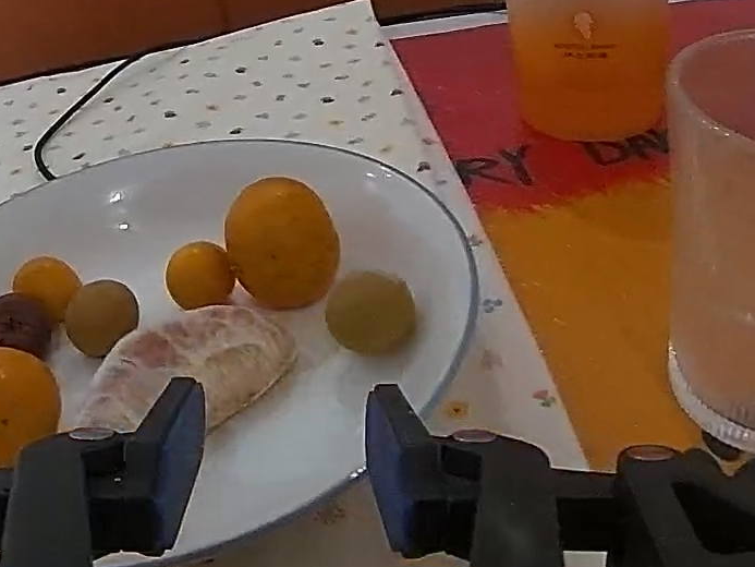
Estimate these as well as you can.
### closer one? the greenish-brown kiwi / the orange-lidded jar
The greenish-brown kiwi.

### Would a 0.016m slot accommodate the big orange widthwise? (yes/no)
No.

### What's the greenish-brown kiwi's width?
0.029m.

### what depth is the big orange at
0.268m.

